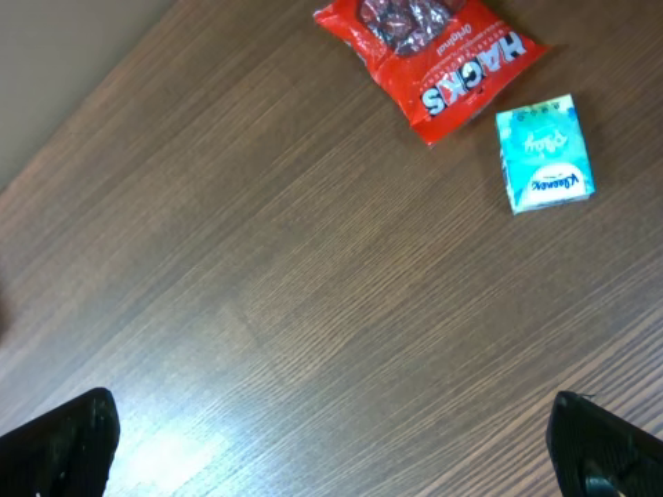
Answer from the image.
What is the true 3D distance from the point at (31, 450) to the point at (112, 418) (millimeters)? 26 millimeters.
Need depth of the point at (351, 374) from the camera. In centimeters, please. 36.4 centimeters.
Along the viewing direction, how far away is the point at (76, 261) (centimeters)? 46.5 centimeters.
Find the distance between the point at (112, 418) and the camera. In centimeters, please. 9.5 centimeters.
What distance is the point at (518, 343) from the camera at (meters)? 0.330 meters.
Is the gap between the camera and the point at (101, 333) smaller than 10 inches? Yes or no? No.
